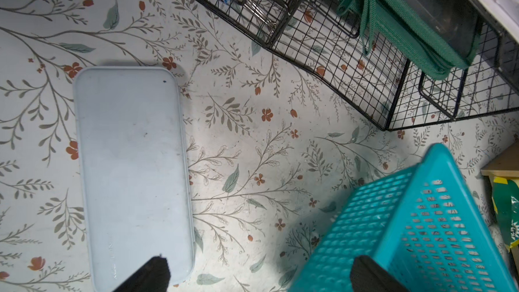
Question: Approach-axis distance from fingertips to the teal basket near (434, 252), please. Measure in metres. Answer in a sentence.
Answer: Along the gripper's pointing direction, the teal basket near (434, 252) lies ahead of the fingertips by 0.112 metres.

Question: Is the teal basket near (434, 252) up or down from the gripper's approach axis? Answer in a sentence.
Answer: In the end effector's frame, the vertical direction toward the teal basket near (434, 252) is down.

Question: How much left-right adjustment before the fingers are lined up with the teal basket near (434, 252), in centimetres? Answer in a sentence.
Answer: Measured left/right from the fingertips, the teal basket near (434, 252) sits 23.5 centimetres right.

